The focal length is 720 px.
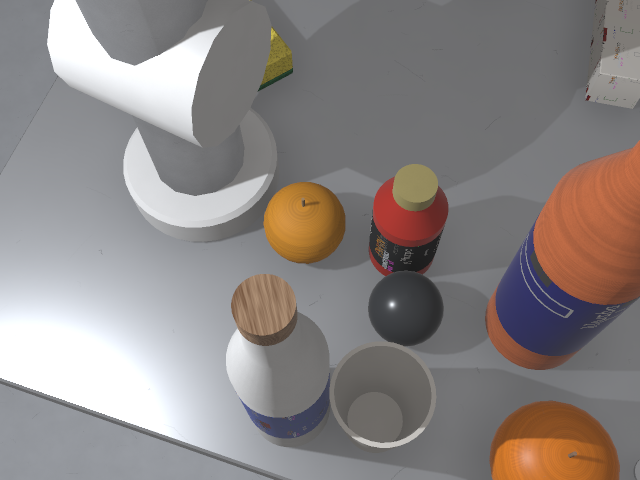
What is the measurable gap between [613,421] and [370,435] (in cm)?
18.1

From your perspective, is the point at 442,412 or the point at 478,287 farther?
the point at 478,287

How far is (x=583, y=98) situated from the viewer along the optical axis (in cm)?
65.2

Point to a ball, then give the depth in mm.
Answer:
(405, 308), 514 mm

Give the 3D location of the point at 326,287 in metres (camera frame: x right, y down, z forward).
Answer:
(0.005, 0.038, 0.581)

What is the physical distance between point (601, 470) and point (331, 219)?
0.25 metres

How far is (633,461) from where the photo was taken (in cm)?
52.1

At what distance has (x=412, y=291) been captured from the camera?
20.40 inches

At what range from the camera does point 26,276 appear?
23.18 inches

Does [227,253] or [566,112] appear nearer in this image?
[227,253]

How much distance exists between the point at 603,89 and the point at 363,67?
0.702ft

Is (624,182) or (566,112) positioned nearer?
(624,182)

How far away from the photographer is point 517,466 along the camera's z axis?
459mm

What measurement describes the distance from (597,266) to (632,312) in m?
0.22

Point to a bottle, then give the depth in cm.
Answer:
(278, 362), 36.8 cm

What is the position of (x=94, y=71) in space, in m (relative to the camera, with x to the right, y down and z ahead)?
(-0.139, -0.104, 0.442)

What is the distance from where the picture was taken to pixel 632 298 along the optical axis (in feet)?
1.35

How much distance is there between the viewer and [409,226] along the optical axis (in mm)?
504

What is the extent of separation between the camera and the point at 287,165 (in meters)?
0.63
